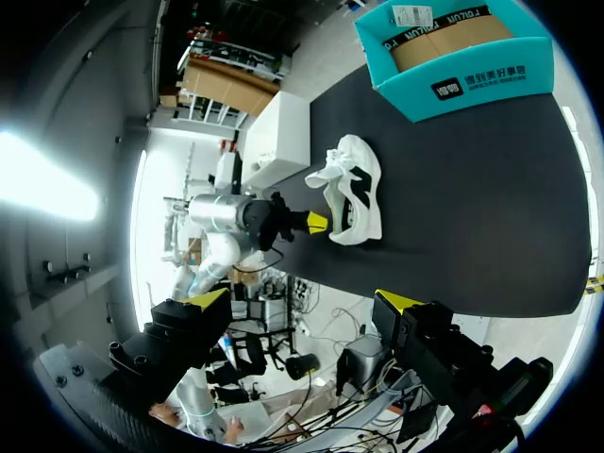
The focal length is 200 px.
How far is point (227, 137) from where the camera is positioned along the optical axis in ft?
15.572

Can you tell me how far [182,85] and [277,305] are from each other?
3.954 metres

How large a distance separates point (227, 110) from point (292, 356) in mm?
5000

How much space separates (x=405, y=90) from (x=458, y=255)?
0.320 m

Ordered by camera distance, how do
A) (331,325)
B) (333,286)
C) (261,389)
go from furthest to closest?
1. (261,389)
2. (331,325)
3. (333,286)

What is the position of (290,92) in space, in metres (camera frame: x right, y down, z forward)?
(-0.210, -2.062, 2.668)

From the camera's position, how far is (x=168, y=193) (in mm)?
4032

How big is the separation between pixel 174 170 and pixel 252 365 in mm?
4556

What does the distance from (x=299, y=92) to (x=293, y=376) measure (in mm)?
3504

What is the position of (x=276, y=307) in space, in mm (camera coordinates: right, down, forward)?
(-295, 905, 2000)

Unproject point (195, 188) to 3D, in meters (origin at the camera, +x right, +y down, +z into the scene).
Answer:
(-2.613, -0.839, 4.313)

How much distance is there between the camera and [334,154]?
47.4cm

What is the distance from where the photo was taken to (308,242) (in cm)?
69.1

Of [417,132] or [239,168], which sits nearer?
[417,132]

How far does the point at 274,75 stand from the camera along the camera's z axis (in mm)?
2783

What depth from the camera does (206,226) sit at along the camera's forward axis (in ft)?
1.639

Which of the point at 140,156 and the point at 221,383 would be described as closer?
the point at 221,383

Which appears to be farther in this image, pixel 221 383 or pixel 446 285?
pixel 221 383

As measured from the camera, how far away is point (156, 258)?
378.8cm

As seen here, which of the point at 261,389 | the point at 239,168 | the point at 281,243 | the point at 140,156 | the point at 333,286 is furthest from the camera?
the point at 140,156

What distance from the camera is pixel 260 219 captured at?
41.7cm

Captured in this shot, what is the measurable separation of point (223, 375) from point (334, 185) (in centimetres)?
256.7

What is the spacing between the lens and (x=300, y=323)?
6.392 ft
